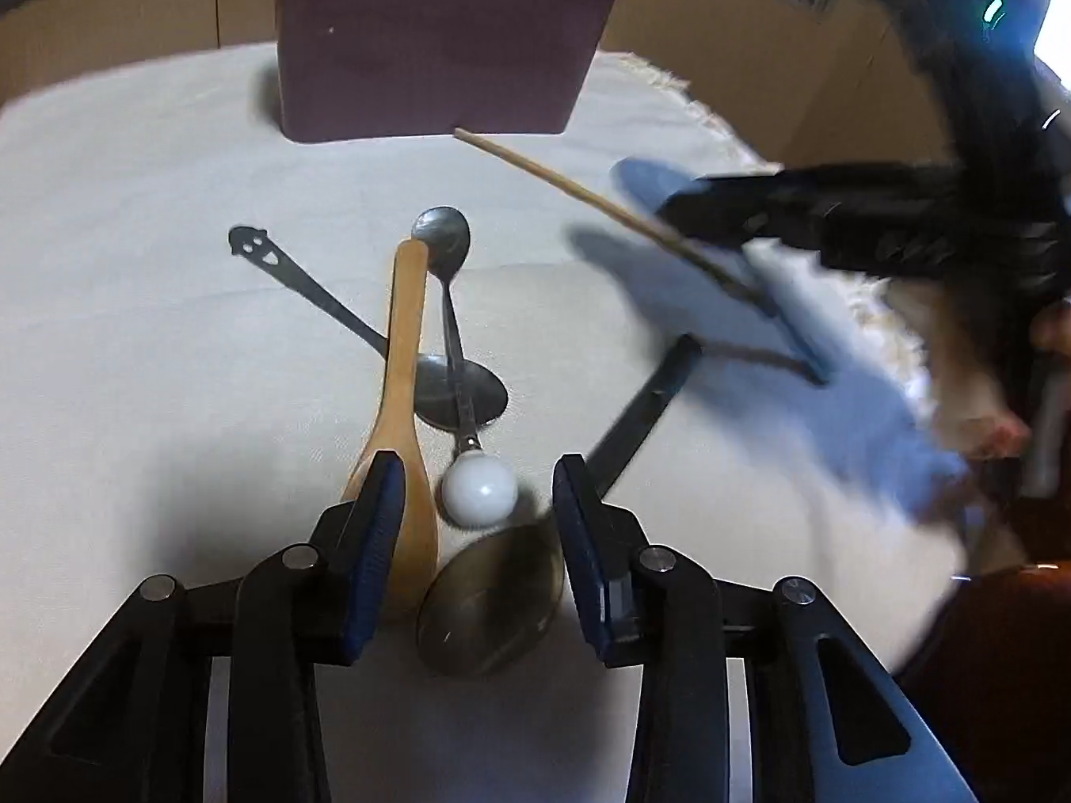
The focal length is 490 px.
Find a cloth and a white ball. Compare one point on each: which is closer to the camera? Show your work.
Cloth: pixel (78, 294), depth ~ 15.5 cm
White ball: pixel (478, 489), depth ~ 13.1 cm
Comparison: 13.1 < 15.5
Closer: white ball
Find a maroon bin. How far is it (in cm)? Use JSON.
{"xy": [436, 47], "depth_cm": 21.7}
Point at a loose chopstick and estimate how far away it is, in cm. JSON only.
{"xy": [585, 193], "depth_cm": 24.7}
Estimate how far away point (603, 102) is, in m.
0.339
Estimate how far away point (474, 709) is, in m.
0.104
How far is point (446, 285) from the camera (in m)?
0.192
